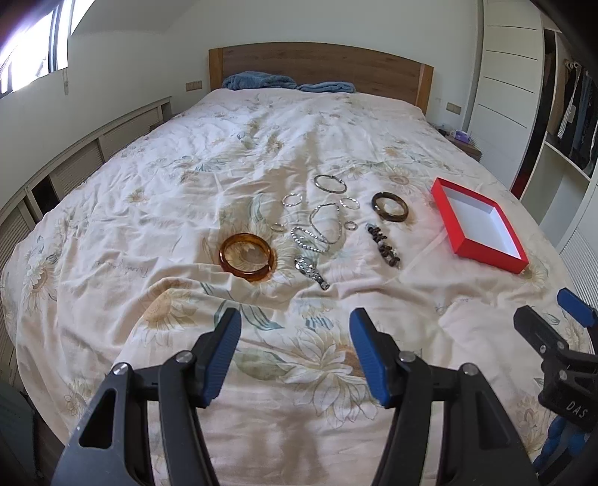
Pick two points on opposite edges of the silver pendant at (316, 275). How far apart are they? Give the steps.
Actual size ≈ 6.1 cm
Opposite edges: (296, 257), (329, 287)
Apparent size = √((329 - 296)² + (287 - 257)²) = 45 px
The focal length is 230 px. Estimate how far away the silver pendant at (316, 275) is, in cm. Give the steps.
Distance = focal length × actual size / apparent size = 230 × 6.1 / 45 = 31.2 cm
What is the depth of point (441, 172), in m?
0.544
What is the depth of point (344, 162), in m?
0.525
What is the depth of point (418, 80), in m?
1.307
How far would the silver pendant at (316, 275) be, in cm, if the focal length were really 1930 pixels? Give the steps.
Distance = focal length × actual size / apparent size = 1930 × 6.1 / 45 = 261.6 cm
